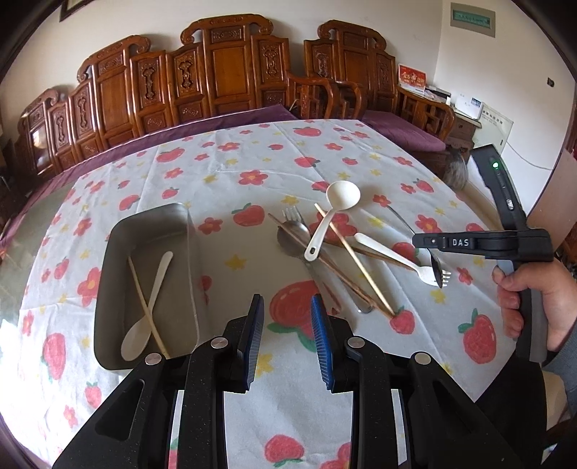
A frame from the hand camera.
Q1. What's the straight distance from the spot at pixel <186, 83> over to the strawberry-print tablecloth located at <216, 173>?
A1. approximately 97.6 cm

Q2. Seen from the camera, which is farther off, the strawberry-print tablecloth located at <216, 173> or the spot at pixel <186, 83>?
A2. the spot at pixel <186, 83>

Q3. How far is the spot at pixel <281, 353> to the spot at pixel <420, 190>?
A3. approximately 41.8 cm

